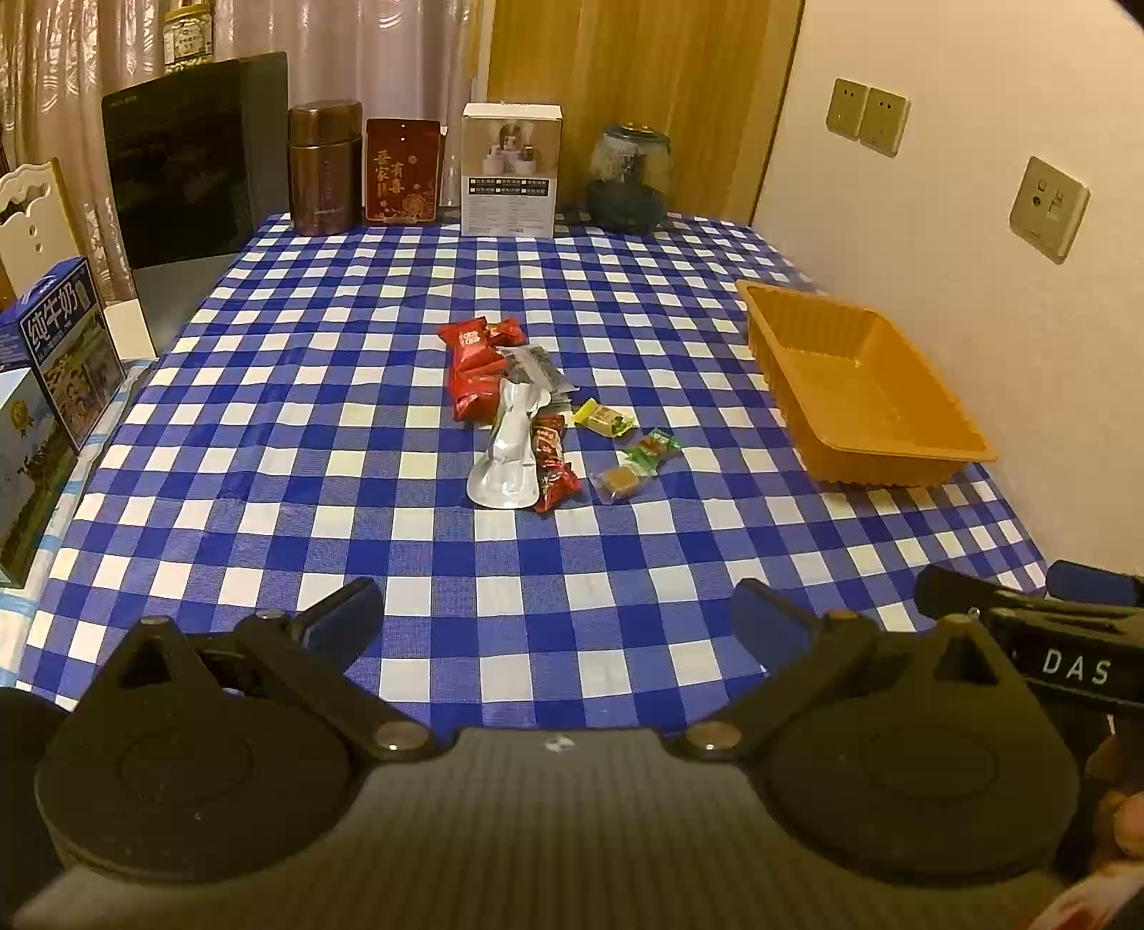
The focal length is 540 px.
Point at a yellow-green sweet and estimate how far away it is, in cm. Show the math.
Position in the image: (607, 417)
Endpoints: (577, 409), (629, 433)
Size in pixels = √((629 − 577)² + (433 − 409)²) = 57 px
Real size ≈ 4.7 cm
Distance from the camera = focal length × real size ÷ size in pixels = 540 × 4.7 ÷ 57 = 44.5 cm
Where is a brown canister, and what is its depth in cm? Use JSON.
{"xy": [324, 169], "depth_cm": 62.4}
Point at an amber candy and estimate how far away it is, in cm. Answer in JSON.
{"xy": [621, 483], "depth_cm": 38.0}
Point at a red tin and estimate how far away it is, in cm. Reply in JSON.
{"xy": [401, 170], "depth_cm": 66.4}
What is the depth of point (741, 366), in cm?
53.8
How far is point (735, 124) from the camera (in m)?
0.77
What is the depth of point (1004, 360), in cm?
42.3
